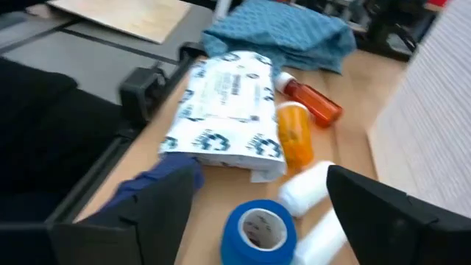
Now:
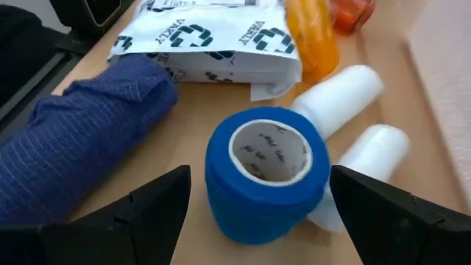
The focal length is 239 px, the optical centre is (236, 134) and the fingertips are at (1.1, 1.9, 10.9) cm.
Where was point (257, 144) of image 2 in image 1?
[255, 220]
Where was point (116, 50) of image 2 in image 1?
[164, 147]
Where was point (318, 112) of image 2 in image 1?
[296, 197]
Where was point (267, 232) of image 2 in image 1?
out of view
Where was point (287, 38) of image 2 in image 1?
[277, 146]
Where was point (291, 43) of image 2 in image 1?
[280, 150]
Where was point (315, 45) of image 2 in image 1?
[297, 146]
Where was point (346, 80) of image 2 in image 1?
[318, 173]
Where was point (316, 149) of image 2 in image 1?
[289, 230]
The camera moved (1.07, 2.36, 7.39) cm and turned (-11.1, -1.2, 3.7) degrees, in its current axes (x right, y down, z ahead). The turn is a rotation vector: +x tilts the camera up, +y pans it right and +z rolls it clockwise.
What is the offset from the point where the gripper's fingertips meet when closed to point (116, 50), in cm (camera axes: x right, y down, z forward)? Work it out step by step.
Match in image 1: (164, 147)
Lens distortion: small
Without the rotation = (164, 147) rotated by (11.1, 1.2, -3.7) degrees = (168, 105)
Shift in y = 105 - 50 = 55 px
Pixels from centre = 105 - 134 = -29 px
Depth = (focal length * move down - pixels from centre * move ahead) / shift = (239 * 2.36 - (-29) * 7.39) / 55 = (564.04 - (-214.31)) / 55 = 778.35 / 55 = 14.2 cm
Right of the camera = (x - centre x) * depth / focal length = (116 - 236) * 14.2 / 239 = -7.1 cm
Down from the camera = (y - centre y) * depth / focal length = (50 - 134) * 14.2 / 239 = -5.0 cm
From the fingertips = (right, down, depth) - fingertips = (-7.1, -5.0, 14.2) - (1.1, 1.9, 10.9) = (-8.2, -6.9, 3.3) cm
Would closing now pinch that exact spot? no
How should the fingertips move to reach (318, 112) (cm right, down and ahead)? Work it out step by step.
Match in image 1: (296, 197)
Lens distortion: small
Without the rotation = (296, 197) rotated by (11.1, 1.2, -3.7) degrees = (302, 146)
Shift in y = 146 - 112 = 34 px
Pixels from centre = 146 - 134 = 12 px
Depth = (focal length * move down - pixels from centre * move ahead) / shift = (239 * 2.36 - 12 * 7.39) / 34 = (564.04 - 88.68) / 34 = 475.36 / 34 = 14.0 cm
Right of the camera = (x - centre x) * depth / focal length = (318 - 236) * 14.0 / 239 = 4.8 cm
Down from the camera = (y - centre y) * depth / focal length = (112 - 134) * 14.0 / 239 = -1.3 cm
From the fingertips = (right, down, depth) - fingertips = (4.8, -1.3, 14.0) - (1.1, 1.9, 10.9) = (3.7, -3.2, 3.1) cm
Would closing now pinch that exact spot? no
